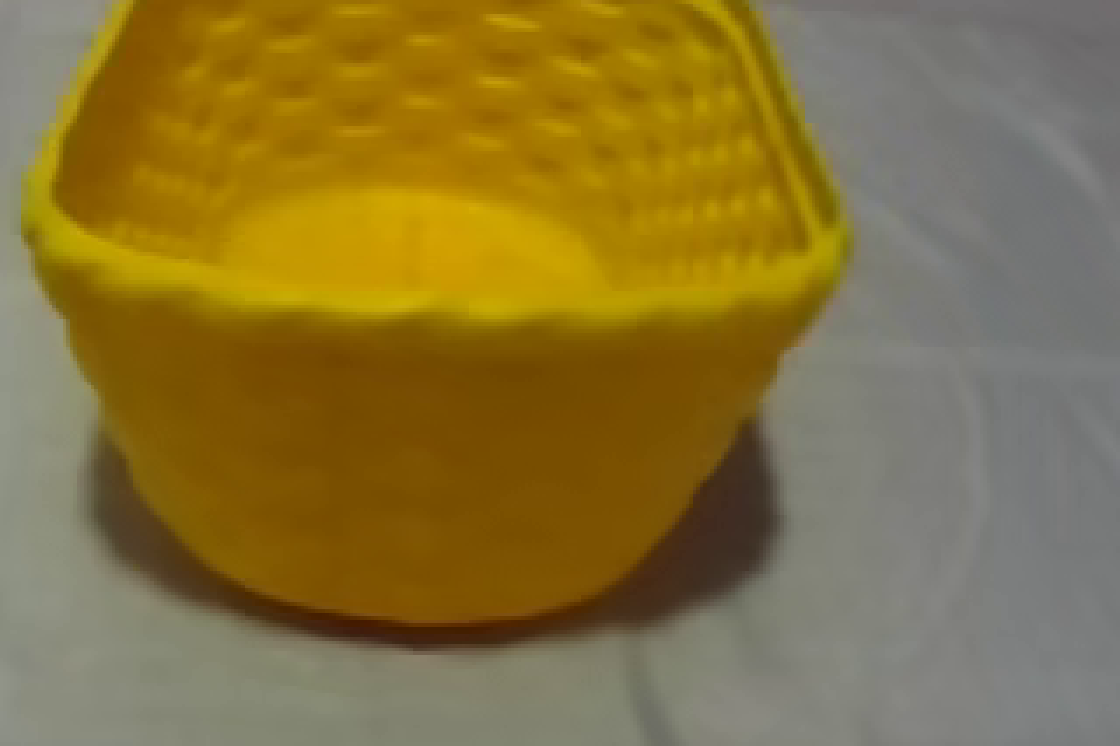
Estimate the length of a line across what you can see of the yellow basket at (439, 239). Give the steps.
Physical size ≈ 16.9 cm
Edge pixels: (36, 266), (841, 266)
Apparent size = 841 - 36 = 805 px
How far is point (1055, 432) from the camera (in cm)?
43.5
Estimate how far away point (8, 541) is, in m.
0.339
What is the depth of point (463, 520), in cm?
29.9
